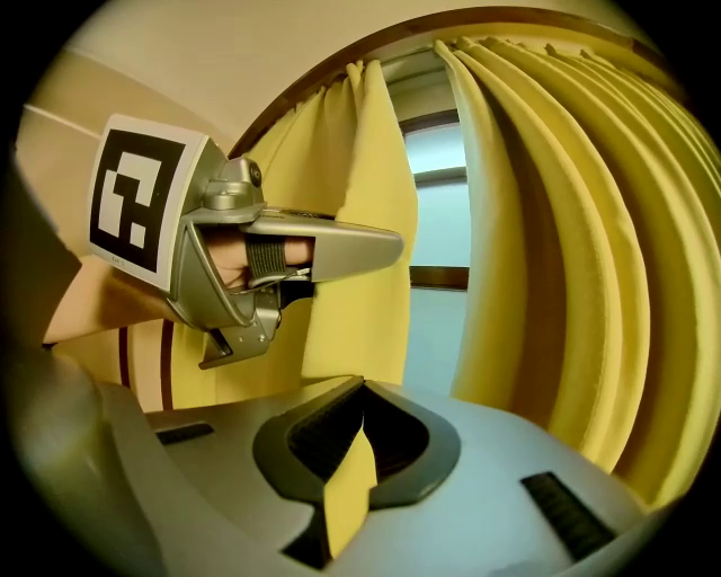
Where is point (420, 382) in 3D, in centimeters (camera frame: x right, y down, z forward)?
(10.2, 16.4, 27.2)

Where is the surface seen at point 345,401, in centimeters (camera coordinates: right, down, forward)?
(-1.0, 5.9, 8.0)

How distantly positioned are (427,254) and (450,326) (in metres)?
0.143

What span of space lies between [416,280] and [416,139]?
0.443 meters

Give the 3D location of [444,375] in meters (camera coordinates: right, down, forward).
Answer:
(0.137, 0.145, 0.255)

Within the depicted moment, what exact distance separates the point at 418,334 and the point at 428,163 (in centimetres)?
41.2

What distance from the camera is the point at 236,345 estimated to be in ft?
0.298

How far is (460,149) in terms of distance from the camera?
32.1 cm

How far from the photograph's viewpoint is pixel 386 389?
0.086 m

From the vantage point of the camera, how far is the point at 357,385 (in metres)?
0.093

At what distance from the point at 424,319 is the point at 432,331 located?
0.086 ft

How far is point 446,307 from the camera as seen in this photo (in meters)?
0.280

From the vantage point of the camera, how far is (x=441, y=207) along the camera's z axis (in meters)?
0.322

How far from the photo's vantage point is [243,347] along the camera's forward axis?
0.093 meters

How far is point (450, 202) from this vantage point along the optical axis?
1.029 ft

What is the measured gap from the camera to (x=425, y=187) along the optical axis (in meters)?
0.351
